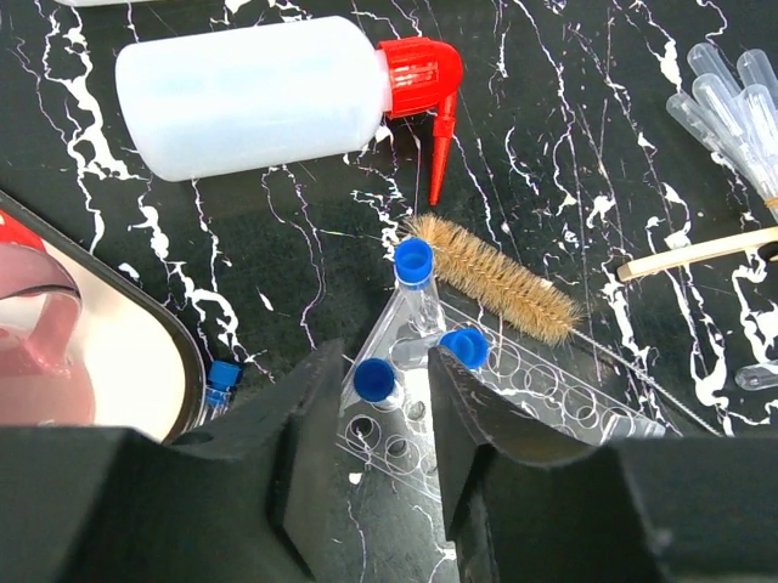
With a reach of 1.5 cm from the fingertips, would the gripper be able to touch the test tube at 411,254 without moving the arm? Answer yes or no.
no
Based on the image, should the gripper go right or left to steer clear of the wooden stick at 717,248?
left
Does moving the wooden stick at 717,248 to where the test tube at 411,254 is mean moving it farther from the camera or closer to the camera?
closer
